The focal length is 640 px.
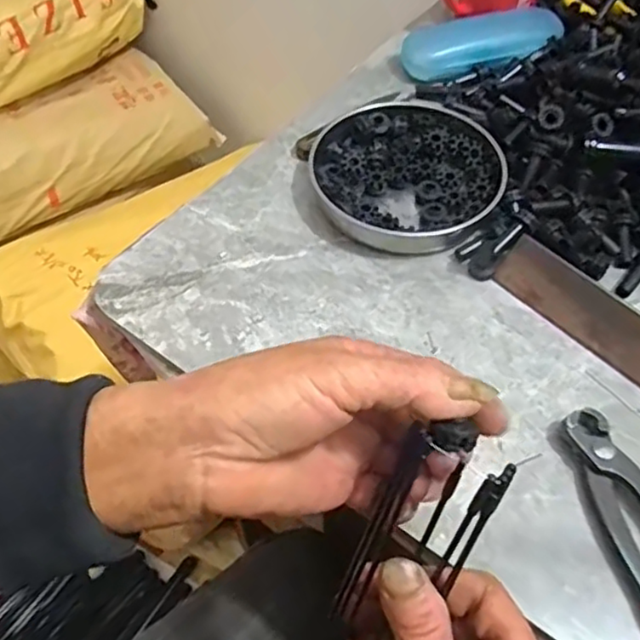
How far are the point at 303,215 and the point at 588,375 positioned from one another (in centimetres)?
22.7

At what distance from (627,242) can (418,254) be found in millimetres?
146

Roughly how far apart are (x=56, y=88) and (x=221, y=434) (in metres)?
1.070

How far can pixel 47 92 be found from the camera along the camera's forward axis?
108.5cm

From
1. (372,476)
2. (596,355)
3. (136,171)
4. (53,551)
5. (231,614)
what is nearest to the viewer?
(53,551)

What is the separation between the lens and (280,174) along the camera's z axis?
50.6cm

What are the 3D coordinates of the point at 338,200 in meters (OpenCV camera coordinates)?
(0.013, -0.086, 0.461)

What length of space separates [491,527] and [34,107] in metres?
1.027

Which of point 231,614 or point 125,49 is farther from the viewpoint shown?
point 125,49

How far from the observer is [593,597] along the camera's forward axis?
12.66 inches

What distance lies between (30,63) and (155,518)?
99.1 cm

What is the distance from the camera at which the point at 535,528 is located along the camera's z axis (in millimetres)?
342

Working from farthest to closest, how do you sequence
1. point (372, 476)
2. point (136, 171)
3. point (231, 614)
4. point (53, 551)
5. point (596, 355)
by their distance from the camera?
point (136, 171), point (231, 614), point (596, 355), point (372, 476), point (53, 551)

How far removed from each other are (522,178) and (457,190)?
51 millimetres

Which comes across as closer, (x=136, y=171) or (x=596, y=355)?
(x=596, y=355)

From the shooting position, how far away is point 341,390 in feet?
0.773

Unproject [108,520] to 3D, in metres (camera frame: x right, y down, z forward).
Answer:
(-0.081, 0.077, 0.244)

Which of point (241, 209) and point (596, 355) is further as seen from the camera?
point (241, 209)

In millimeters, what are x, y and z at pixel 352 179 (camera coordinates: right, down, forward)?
(25, -106, 480)

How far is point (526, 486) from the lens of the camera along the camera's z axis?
35.5 centimetres

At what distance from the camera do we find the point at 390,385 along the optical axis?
0.238 metres

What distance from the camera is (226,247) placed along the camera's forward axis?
45.7 centimetres

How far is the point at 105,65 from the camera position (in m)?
1.208
